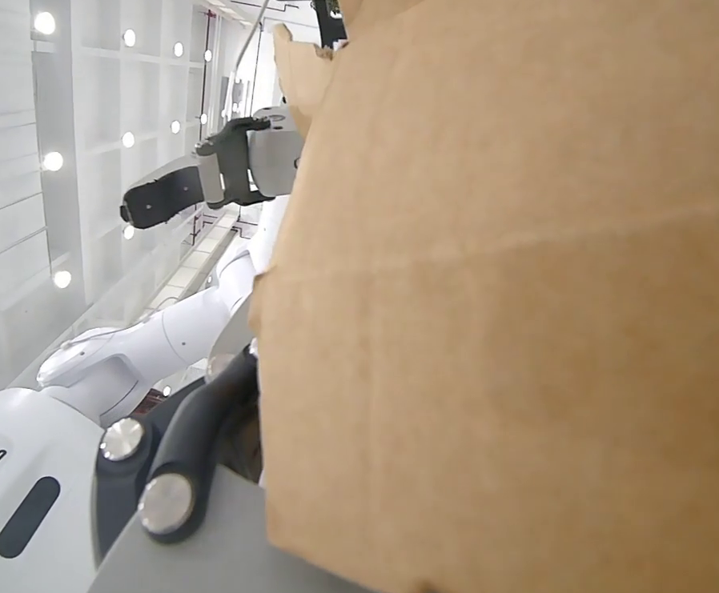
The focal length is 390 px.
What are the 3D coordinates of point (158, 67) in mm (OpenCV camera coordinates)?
(-3214, -3622, 5329)

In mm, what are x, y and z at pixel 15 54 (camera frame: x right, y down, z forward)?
(-3598, -2478, 3221)

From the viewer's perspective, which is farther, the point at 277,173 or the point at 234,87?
the point at 234,87

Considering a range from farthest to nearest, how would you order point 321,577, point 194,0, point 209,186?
1. point 194,0
2. point 209,186
3. point 321,577

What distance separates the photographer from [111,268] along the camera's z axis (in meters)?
5.396

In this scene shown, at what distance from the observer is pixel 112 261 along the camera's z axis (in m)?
5.369

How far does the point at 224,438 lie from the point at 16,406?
1.509 ft

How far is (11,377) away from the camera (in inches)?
163.27

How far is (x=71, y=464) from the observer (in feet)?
1.183

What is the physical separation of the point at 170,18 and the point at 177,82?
998 millimetres

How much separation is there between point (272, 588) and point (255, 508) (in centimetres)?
1.1

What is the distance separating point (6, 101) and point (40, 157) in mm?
760

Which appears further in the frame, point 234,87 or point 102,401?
point 234,87

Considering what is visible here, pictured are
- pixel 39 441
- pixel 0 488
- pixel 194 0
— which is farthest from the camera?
pixel 194 0

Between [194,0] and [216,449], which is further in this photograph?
[194,0]

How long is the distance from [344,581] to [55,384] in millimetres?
595

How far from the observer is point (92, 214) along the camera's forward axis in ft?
15.854

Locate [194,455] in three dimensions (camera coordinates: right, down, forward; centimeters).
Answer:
(-2.8, 2.6, 6.5)

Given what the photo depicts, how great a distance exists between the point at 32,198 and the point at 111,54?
7.275ft

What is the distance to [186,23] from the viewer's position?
5551 mm

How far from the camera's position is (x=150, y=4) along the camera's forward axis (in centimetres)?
469.4

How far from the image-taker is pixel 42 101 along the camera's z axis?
376.0 cm

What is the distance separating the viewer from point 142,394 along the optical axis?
0.548 m
